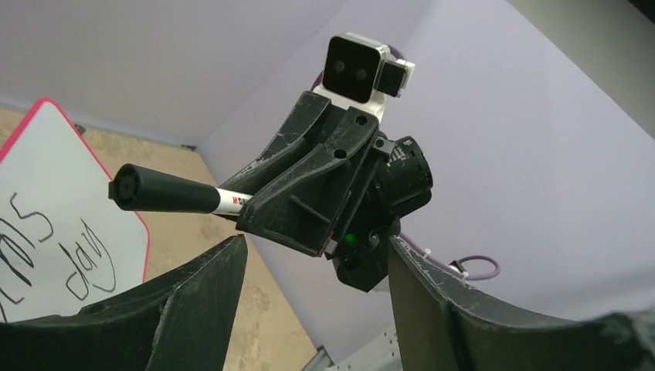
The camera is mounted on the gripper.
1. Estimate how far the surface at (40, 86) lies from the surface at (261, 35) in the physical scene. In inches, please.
18.9 inches.
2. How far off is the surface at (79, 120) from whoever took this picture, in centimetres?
72.9 centimetres.
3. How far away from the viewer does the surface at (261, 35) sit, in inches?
33.4 inches.
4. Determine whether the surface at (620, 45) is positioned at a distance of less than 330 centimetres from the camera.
Yes.
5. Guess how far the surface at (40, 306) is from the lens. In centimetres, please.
33.3 centimetres.
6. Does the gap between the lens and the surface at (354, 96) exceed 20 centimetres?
Yes.
